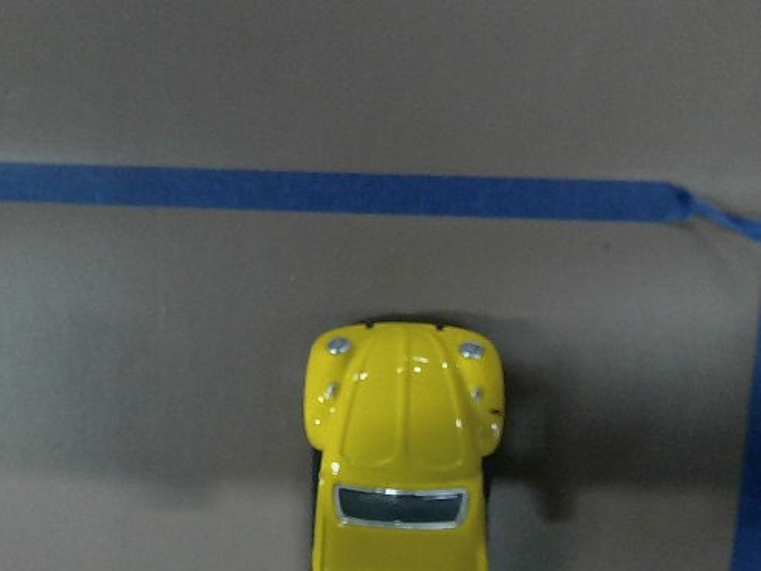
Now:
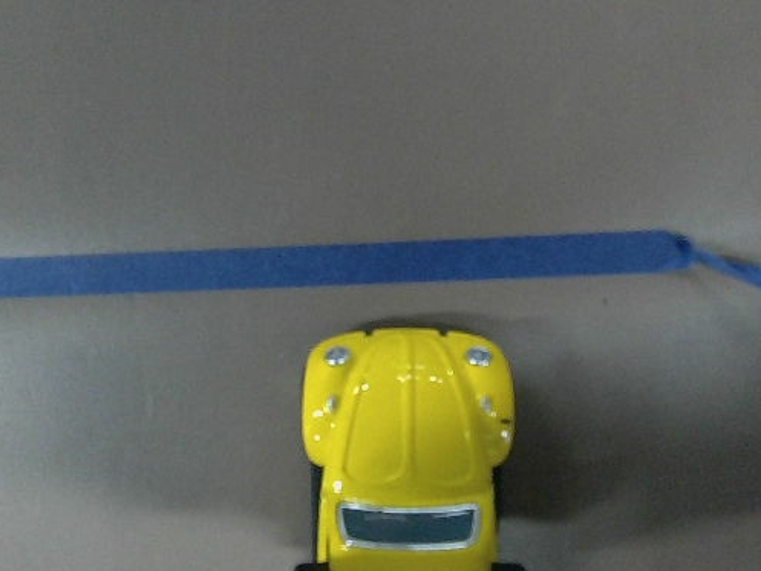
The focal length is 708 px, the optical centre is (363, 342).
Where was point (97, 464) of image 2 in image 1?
[107, 372]
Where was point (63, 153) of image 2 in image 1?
[98, 65]
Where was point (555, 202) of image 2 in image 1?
[567, 147]
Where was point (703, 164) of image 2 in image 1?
[710, 121]
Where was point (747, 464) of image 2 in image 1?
[730, 413]
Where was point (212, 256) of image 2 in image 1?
[234, 176]
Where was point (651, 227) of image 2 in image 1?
[656, 178]
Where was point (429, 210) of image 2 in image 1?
[447, 146]
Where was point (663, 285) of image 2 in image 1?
[664, 235]
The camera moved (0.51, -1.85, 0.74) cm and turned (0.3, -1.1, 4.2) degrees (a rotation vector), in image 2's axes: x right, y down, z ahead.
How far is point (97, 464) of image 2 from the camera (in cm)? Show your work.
Same point in image 1: (107, 372)
Lens distortion: small
Corrected for the turn = (107, 372) rotated by (-0.3, 1.1, -4.2) degrees = (125, 394)
Shift in y = 394 - 464 = -70 px
Pixels from centre = 394 - 342 = 52 px
Depth = (focal length * move down - pixels from centre * move ahead) / shift = (708 * (-1.85) - 52 * 0.74) / (-70) = (-1309.8 - 38.48) / (-70) = -1348.28 / (-70) = 19.3 cm
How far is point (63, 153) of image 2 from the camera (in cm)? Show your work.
Same point in image 1: (98, 65)
Lens distortion: small
Corrected for the turn = (98, 65) rotated by (-0.3, 1.1, -4.2) degrees = (95, 91)
Shift in y = 91 - 153 = -62 px
Pixels from centre = 91 - 342 = -251 px
Depth = (focal length * move down - pixels from centre * move ahead) / shift = (708 * (-1.85) - (-251) * 0.74) / (-62) = (-1309.8 - (-185.74)) / (-62) = -1124.06 / (-62) = 18.1 cm
